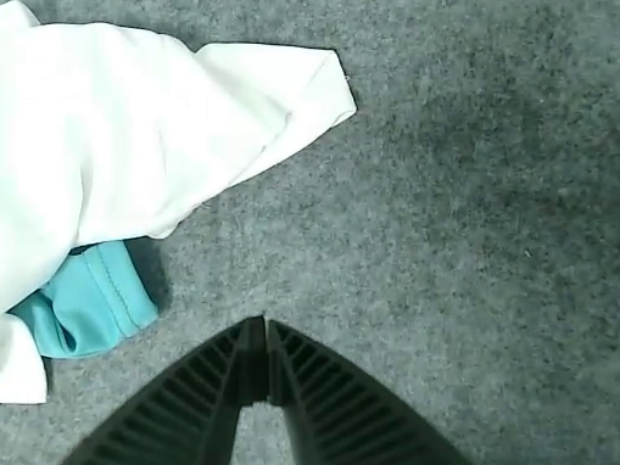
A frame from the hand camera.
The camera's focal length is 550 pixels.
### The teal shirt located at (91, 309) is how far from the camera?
9.5in.

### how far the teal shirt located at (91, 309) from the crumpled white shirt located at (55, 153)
2.7in.

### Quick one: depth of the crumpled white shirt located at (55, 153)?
8.8in.

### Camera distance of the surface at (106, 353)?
10.2in.

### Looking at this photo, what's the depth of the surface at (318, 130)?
9.7in.

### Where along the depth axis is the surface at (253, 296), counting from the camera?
10.0in.

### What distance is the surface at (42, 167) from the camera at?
8.7in.

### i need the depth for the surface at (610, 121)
9.6in.

